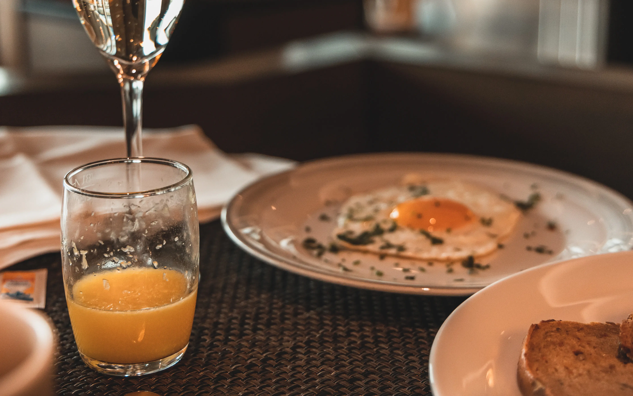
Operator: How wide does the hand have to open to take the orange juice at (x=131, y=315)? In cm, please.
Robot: 5.6
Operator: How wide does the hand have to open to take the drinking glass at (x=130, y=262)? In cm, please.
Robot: 6.0
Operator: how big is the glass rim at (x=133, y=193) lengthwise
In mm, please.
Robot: 57
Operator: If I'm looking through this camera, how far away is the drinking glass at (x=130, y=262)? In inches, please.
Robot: 16.6
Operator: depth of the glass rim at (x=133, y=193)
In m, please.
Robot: 0.397
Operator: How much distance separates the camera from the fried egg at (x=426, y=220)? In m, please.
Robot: 0.606
